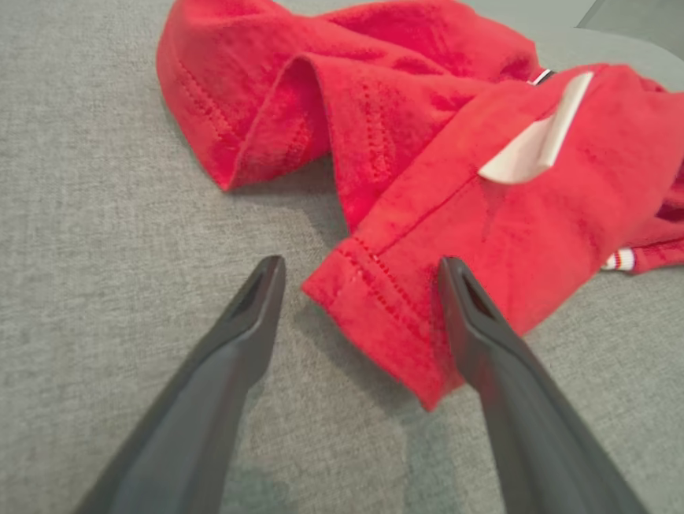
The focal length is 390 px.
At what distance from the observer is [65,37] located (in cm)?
14.9

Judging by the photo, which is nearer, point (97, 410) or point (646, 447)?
point (97, 410)

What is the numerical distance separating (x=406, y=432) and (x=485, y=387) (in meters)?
0.035

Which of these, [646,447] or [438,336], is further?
[646,447]

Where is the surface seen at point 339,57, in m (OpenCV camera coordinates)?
(-0.001, -0.059, 0.111)

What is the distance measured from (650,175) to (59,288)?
181 millimetres

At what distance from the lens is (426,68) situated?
0.392 ft

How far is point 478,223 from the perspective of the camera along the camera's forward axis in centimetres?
10.6

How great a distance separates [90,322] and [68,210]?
36 mm

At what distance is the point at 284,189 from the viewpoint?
0.431 feet

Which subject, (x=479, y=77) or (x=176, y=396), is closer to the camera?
(x=176, y=396)

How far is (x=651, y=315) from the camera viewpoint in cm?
14.8

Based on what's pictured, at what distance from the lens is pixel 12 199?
0.348 feet

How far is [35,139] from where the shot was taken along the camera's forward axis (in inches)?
4.66

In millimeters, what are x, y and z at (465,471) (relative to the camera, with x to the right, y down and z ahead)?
(33, 57, 101)

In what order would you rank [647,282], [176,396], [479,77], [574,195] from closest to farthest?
[176,396] → [574,195] → [479,77] → [647,282]

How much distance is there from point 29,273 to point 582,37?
0.421 meters

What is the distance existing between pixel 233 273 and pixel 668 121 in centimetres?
15.8

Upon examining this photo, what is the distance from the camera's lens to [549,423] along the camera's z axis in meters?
0.062

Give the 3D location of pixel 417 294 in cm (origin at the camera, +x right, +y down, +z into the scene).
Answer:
(2.0, 1.0, 9.9)

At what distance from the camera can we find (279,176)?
0.132 metres

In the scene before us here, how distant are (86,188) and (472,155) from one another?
0.113m

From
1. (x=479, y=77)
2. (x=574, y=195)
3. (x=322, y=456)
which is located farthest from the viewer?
(x=479, y=77)
